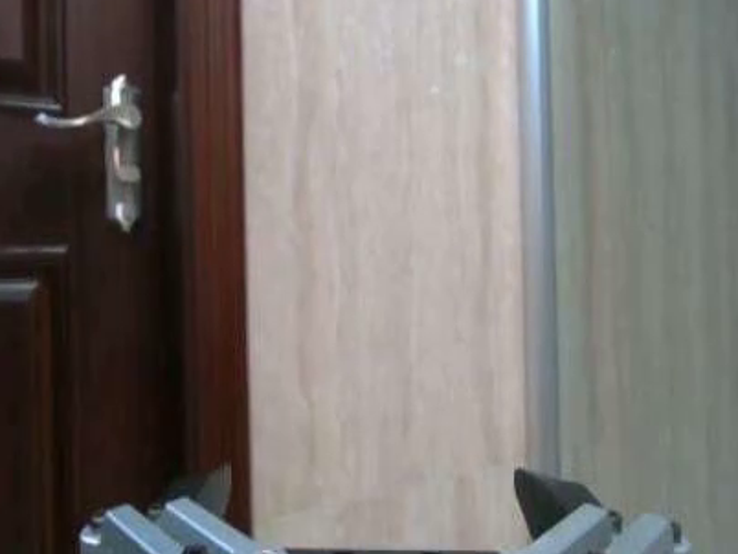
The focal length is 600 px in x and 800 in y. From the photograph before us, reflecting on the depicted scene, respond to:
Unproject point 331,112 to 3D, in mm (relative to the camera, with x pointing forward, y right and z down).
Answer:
(789, -52, -164)

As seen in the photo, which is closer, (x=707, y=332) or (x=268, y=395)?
(x=268, y=395)

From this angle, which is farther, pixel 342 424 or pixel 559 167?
pixel 559 167

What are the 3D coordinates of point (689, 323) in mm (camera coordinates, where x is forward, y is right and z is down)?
(1235, 647, 71)

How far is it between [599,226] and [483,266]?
0.930 ft

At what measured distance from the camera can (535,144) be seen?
3.154ft

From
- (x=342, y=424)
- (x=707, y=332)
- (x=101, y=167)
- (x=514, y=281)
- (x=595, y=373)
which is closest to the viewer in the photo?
(x=101, y=167)

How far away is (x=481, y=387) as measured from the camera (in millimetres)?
915

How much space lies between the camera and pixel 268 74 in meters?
0.742

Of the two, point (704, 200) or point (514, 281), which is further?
point (704, 200)

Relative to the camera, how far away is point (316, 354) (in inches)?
30.09

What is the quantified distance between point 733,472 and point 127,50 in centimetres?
132.5

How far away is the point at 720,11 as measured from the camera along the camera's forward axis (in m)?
1.345

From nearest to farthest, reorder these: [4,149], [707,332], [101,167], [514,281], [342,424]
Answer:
[4,149], [101,167], [342,424], [514,281], [707,332]

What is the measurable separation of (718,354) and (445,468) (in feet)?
2.479

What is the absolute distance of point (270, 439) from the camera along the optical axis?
0.726m

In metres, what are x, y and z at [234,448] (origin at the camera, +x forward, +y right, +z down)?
(0.681, -0.157, 0.148)

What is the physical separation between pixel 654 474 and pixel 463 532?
47.8cm

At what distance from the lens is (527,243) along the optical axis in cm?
96.3

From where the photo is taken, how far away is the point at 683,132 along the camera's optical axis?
1.252 meters

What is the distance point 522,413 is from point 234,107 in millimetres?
572

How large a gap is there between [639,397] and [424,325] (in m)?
0.518

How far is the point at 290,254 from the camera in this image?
29.51 inches
